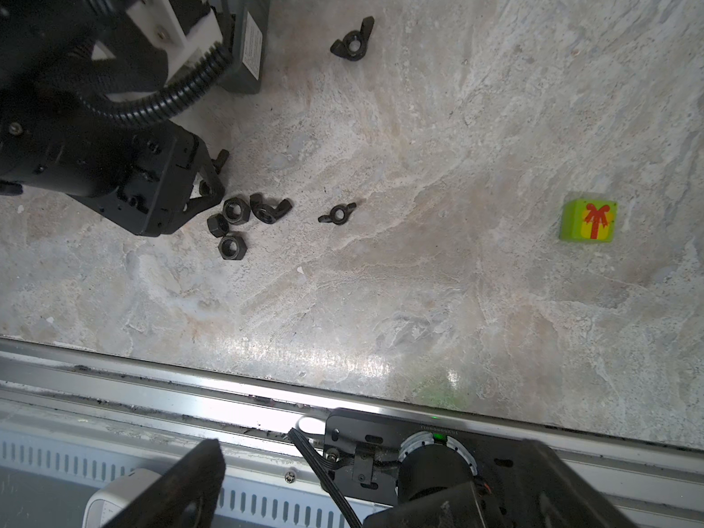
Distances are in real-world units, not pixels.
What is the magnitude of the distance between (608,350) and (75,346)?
0.514m

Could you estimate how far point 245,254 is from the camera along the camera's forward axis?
29.3cm

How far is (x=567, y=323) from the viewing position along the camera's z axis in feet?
0.794

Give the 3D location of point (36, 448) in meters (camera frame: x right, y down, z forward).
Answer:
(-0.335, 0.183, 0.333)

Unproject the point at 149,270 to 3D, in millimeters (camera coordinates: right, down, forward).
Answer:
(-200, 7, 312)

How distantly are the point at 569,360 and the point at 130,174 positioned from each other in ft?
1.146

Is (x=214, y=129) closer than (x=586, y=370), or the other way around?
(x=586, y=370)

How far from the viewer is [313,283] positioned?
0.282 m

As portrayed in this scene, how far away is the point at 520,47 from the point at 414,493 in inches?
13.84

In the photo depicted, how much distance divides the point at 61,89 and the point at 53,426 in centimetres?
34.1

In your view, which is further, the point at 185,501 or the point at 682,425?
the point at 682,425

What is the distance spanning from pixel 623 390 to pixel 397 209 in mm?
240

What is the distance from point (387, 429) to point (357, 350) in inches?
2.73

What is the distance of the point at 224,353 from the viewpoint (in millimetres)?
300

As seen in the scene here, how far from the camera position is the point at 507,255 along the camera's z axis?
0.820 ft

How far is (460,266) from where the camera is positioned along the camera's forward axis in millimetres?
257

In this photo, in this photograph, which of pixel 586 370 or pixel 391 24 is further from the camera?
pixel 391 24

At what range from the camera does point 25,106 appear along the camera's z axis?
0.491 feet

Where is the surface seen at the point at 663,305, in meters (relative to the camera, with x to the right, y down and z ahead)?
(0.256, 0.031, 0.229)

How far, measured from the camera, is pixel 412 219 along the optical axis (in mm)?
264

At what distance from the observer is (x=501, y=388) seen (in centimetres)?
25.3
